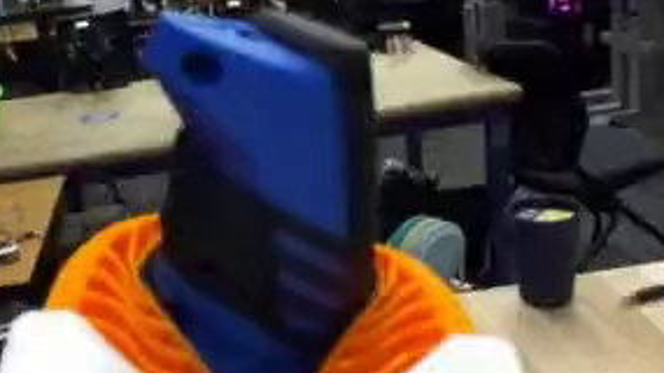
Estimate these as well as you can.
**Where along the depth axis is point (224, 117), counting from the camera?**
12.3 centimeters

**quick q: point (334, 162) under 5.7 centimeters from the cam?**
No

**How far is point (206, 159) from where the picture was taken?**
12.6 centimeters

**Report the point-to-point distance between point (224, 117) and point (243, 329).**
3.2 centimeters

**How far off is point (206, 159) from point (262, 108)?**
1.2 centimeters

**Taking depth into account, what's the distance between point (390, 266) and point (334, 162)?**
2.1 centimeters

